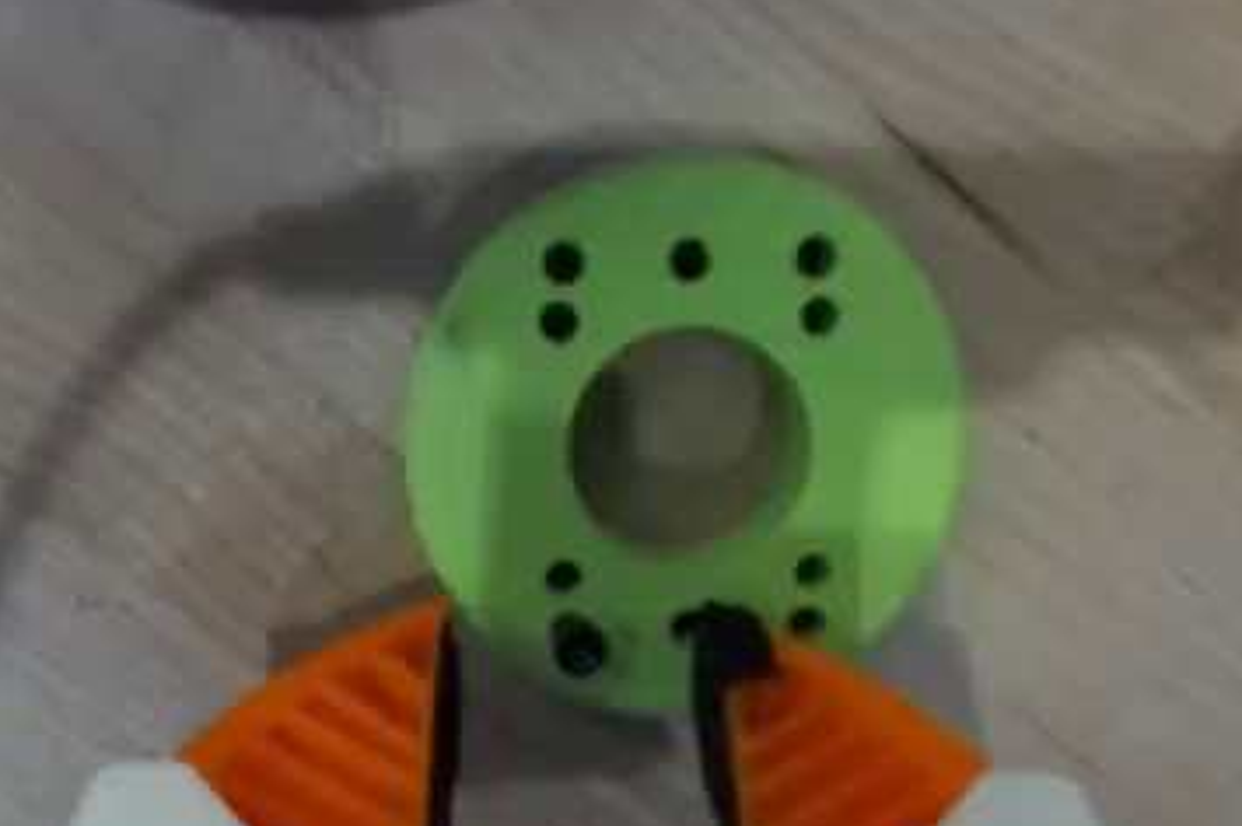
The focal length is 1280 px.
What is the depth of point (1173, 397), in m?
0.218
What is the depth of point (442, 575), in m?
0.202
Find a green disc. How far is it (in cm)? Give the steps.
Position in the image: (680, 243)
Endpoints: (418, 516), (951, 335)
Size in the image = sqrt((951 - 418)**2 + (516 - 335)**2) = 563 px
Real size ~ 8.7 cm
Distance = focal length * real size / size in the image = 1280 * 8.7 / 563 = 19.8 cm
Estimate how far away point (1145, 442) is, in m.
0.220
